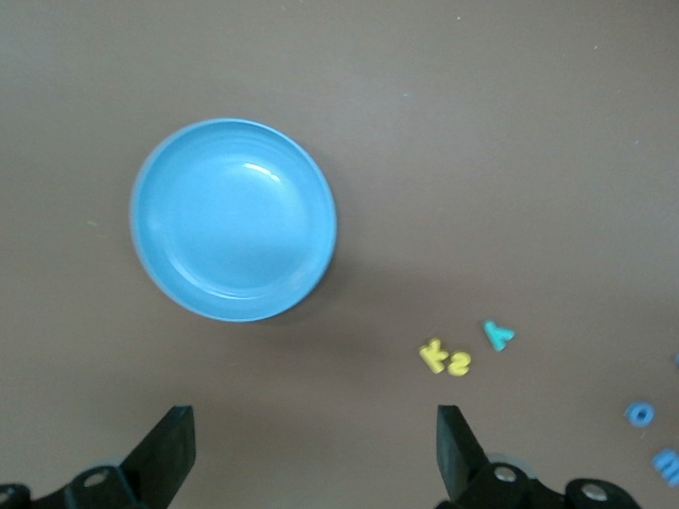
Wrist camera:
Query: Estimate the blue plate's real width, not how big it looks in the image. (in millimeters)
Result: Approximately 199 millimetres
